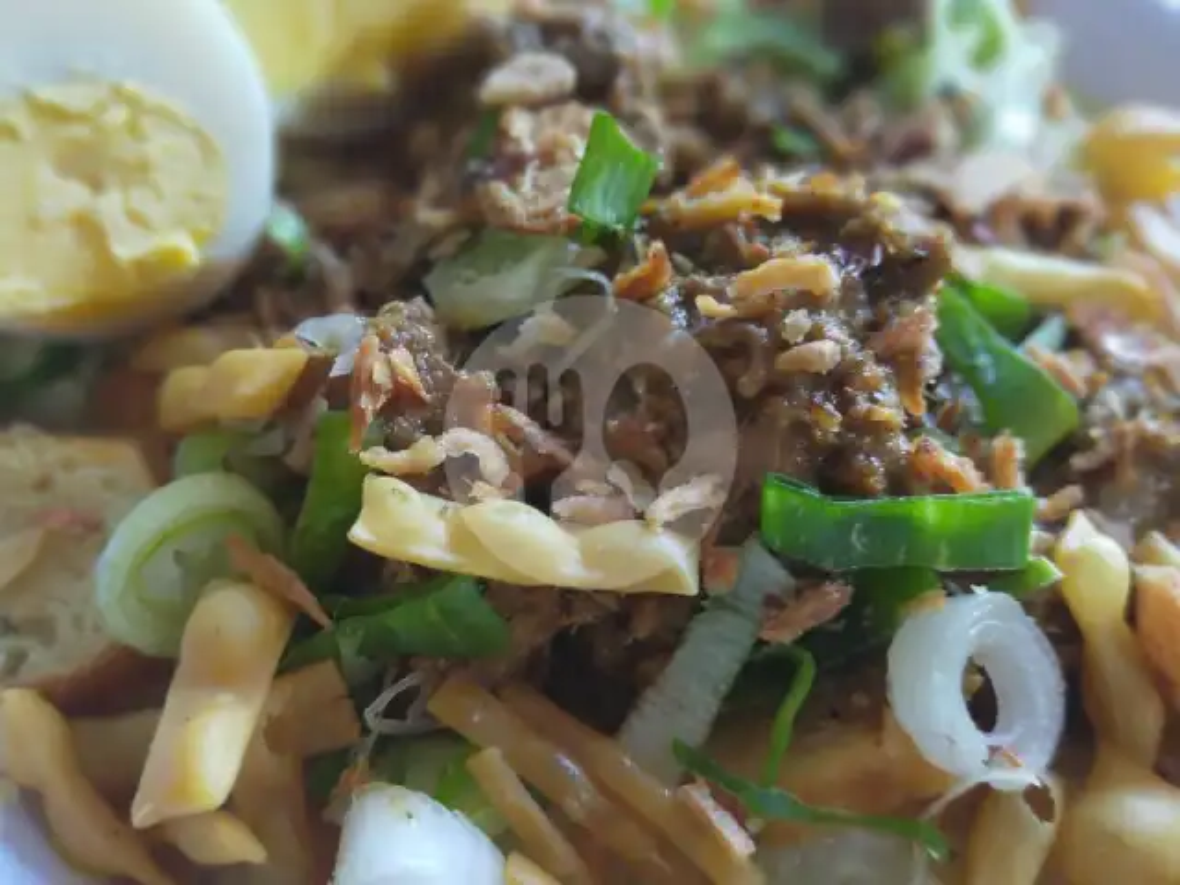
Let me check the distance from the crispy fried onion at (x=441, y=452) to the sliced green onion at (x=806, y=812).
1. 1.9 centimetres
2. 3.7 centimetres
2

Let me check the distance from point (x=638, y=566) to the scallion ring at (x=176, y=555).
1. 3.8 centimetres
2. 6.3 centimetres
1

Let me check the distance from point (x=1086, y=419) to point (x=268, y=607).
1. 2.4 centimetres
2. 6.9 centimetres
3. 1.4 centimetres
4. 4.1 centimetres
2

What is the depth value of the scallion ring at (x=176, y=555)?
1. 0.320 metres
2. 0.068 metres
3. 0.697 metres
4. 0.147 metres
4

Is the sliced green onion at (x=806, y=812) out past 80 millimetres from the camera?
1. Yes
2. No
1

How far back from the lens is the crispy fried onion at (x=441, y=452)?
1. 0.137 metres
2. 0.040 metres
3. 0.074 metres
1

